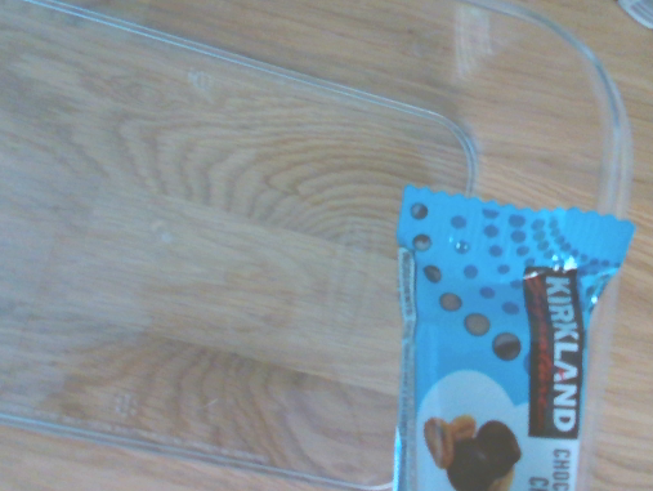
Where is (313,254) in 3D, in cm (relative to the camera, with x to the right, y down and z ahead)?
(-0.5, 0.3, 29.9)

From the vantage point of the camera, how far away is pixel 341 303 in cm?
30.0

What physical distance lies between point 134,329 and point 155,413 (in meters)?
0.031

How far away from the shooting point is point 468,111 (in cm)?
31.8

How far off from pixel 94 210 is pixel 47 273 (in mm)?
28

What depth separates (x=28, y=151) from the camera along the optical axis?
0.277m

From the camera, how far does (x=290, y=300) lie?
29.6cm

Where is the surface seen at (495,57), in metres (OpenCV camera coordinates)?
(0.069, -0.077, 0.323)

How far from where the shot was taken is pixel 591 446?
0.329 metres

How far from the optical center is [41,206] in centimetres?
27.7

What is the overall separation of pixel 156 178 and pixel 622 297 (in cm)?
19.8

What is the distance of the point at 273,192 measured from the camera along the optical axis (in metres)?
0.297

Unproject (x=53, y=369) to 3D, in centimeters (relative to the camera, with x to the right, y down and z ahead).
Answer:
(-9.6, 4.4, 27.6)

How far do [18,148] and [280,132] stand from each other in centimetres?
9.5

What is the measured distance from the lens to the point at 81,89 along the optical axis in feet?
0.930

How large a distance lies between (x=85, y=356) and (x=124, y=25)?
12.3 cm

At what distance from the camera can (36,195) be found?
0.277 metres

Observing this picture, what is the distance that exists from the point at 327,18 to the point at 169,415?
164 millimetres
